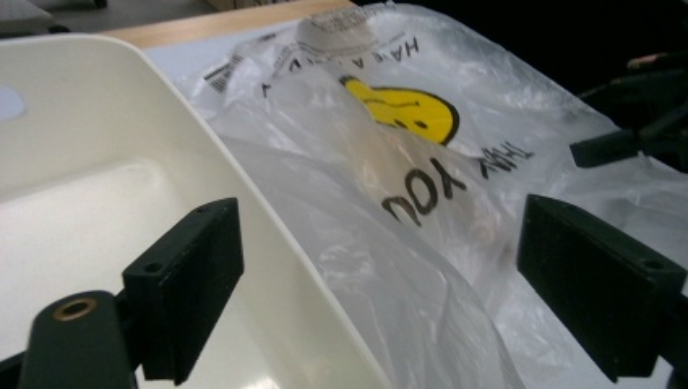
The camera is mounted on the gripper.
What's the distance to the spot at (328, 341) from the camera position? 126 mm.
Quick one: depth of the spot at (146, 307)? 62 mm.
Depth check: which is nearer the camera, the spot at (205, 365) or the spot at (80, 203)? The spot at (205, 365).
